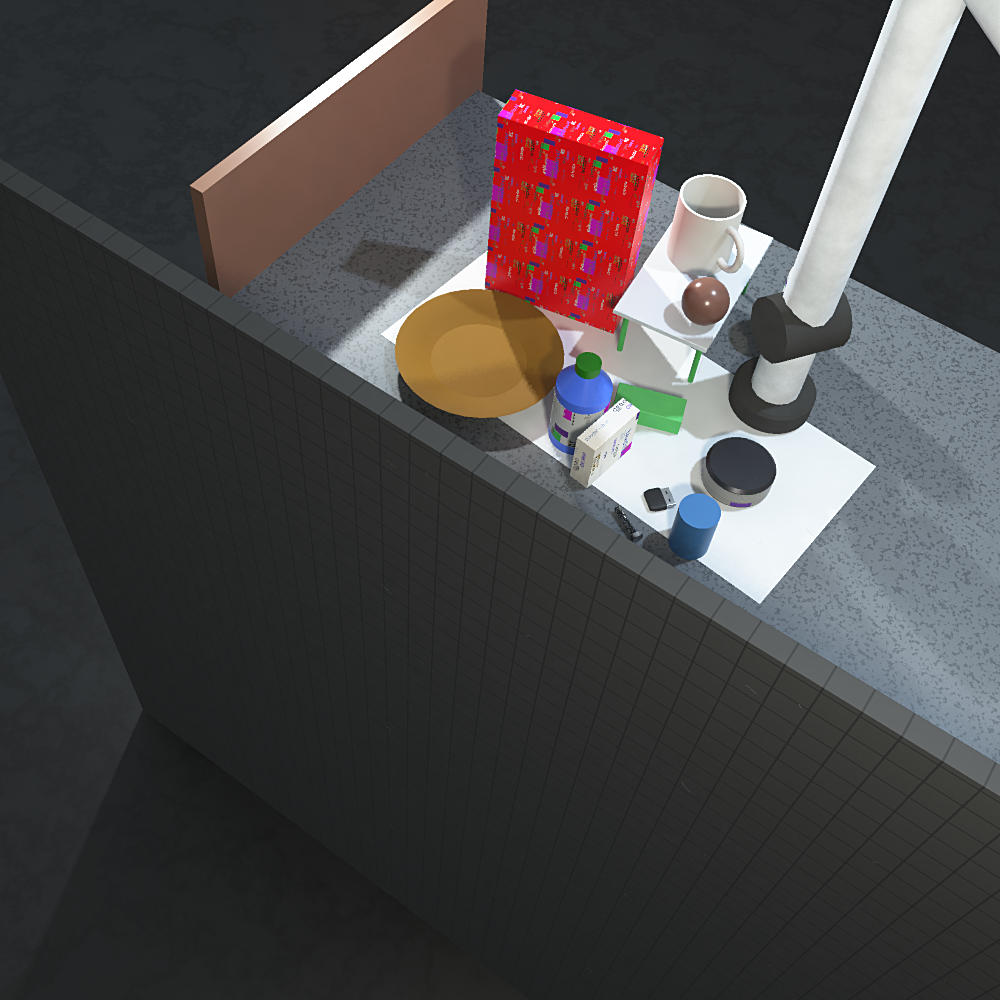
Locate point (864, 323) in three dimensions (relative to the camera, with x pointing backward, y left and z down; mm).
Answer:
(-1633, -491, -238)

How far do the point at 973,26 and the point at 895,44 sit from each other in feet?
8.43

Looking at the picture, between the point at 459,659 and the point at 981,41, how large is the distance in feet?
9.50

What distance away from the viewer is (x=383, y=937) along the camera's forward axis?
6.094 feet

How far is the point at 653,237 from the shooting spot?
1.70 metres

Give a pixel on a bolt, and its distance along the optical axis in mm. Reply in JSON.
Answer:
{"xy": [629, 526], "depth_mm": 1411}

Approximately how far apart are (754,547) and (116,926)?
1142 mm

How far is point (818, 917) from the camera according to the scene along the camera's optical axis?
103.0cm

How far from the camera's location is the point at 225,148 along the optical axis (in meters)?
2.83

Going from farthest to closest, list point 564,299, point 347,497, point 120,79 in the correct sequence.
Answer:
point 120,79, point 564,299, point 347,497

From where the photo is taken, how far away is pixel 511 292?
1.61 meters

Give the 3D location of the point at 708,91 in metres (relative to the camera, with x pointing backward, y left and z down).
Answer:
(-3.074, -0.529, -1.036)

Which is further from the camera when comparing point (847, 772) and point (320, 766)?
point (320, 766)

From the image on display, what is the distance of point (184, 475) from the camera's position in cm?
120.3

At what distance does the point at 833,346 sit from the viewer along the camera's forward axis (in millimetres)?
1415

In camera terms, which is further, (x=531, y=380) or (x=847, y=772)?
(x=531, y=380)

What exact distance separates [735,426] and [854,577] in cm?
24.4

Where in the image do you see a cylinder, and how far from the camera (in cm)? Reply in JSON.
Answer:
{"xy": [694, 526], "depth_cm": 134.8}

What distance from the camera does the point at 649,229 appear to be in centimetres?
170.9
